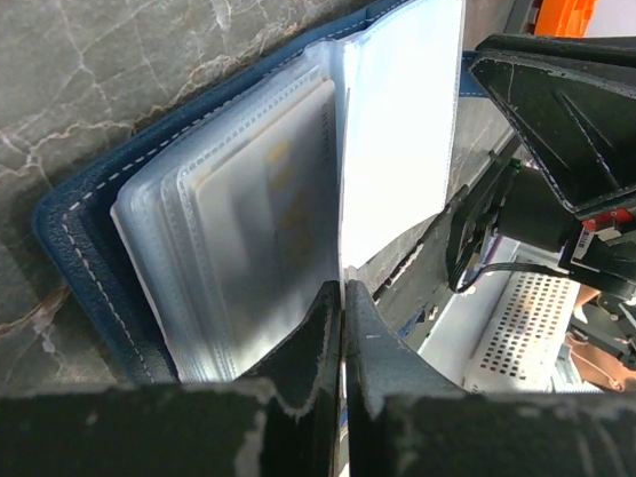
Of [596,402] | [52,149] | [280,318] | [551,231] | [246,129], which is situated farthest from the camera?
[551,231]

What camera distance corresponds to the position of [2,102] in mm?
75

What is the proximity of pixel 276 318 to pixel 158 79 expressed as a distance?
7.0cm

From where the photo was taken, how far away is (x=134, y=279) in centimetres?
9.8

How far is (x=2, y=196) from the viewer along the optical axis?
80 mm

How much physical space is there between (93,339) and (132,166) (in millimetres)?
39

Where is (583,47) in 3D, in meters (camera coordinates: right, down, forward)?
(0.106, -0.076, 0.189)

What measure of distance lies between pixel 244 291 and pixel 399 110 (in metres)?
0.08

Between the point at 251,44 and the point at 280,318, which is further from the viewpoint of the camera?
the point at 280,318

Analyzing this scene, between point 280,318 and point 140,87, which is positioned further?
point 280,318

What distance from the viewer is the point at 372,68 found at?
0.473 ft

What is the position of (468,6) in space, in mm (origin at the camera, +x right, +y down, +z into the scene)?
(69, -107, 222)

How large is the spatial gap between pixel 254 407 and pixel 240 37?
0.315 ft

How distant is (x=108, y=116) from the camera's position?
90 mm

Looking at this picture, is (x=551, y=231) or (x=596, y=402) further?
(x=551, y=231)

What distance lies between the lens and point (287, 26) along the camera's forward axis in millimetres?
122

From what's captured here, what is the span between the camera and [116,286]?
0.10 m

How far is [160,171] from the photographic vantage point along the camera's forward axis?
0.297 feet

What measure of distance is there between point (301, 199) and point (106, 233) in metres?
0.05

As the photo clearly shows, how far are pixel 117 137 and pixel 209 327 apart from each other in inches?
1.77

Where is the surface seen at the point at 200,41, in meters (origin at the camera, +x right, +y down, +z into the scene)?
(-0.024, -0.040, 0.101)

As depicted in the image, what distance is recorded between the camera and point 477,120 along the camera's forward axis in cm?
30.4

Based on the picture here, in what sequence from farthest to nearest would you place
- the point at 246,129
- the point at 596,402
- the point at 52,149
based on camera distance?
the point at 246,129 → the point at 52,149 → the point at 596,402
